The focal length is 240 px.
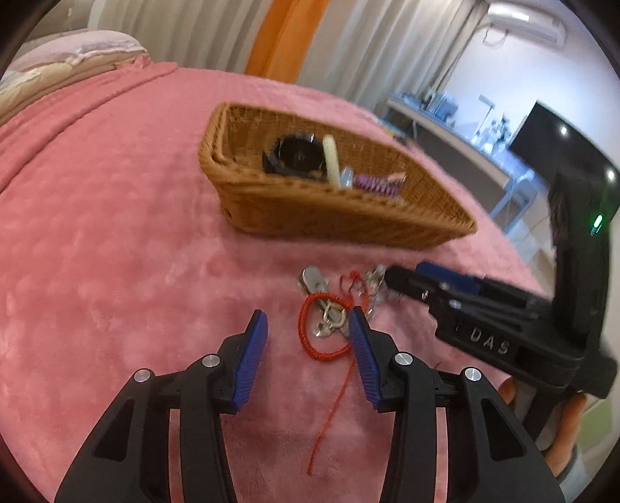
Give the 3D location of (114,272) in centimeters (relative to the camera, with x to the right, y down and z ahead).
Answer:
(-12.3, 1.0, 11.3)

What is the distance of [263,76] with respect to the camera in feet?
4.690

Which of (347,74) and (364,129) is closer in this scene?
(364,129)

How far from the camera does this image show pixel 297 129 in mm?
267

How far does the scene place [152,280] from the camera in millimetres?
123

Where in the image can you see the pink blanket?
(97,240)

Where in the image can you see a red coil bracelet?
(310,341)

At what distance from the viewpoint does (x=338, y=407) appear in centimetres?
11.2

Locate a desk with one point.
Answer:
(457,131)

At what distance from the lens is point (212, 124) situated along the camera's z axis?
158 mm

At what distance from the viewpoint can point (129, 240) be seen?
0.133 meters

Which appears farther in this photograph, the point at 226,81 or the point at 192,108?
the point at 226,81

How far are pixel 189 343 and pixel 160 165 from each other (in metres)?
0.192

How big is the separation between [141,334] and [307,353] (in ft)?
0.311

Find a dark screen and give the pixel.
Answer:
(558, 139)

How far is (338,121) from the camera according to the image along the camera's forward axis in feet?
2.057

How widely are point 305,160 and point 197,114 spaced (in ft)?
0.887

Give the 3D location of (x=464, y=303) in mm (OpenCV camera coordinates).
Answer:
(80, 25, 103)

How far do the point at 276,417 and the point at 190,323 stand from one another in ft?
0.223

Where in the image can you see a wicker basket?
(341,220)

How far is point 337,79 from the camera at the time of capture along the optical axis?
1592mm

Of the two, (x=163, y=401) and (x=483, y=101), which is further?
(x=483, y=101)
